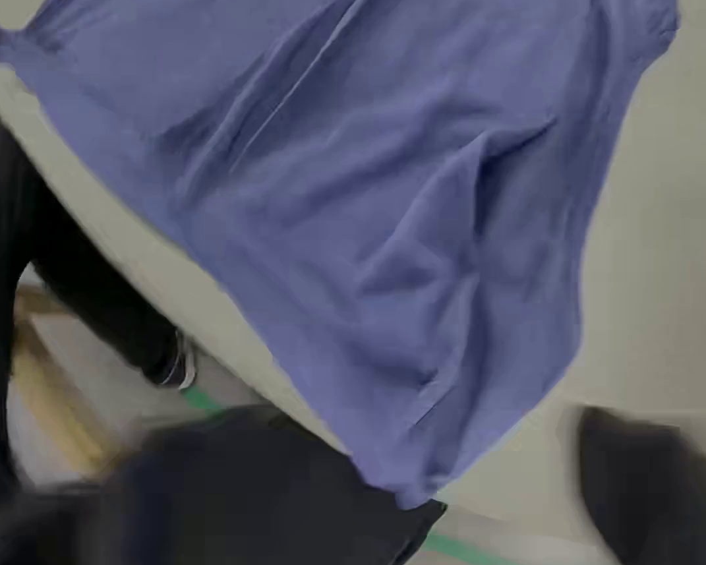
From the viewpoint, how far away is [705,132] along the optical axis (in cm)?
15.0

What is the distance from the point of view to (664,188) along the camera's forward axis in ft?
0.56

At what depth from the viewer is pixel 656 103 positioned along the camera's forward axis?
168 millimetres

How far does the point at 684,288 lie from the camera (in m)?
0.17

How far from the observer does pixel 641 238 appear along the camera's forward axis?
0.591 feet

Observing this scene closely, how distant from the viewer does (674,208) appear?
0.17m

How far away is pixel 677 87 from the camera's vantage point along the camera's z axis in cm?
15.6

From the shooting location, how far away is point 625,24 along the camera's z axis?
165mm
